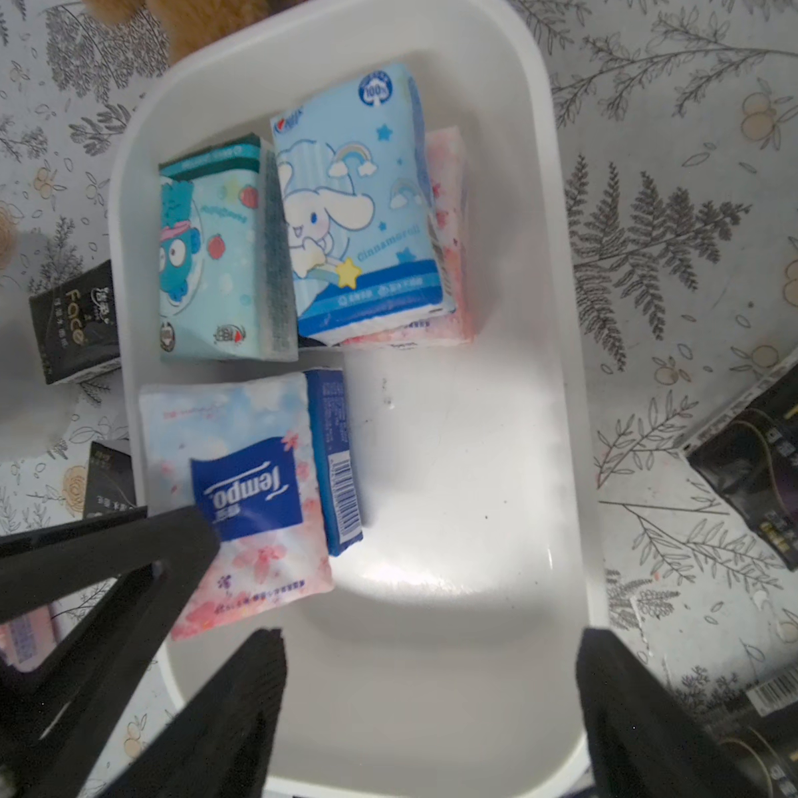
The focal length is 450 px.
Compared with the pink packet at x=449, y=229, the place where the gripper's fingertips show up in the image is lower.
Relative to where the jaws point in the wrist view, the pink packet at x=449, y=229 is 66 mm up.
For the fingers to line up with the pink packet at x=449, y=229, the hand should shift 5 mm right.
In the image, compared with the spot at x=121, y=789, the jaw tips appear higher.
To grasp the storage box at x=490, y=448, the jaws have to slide right.
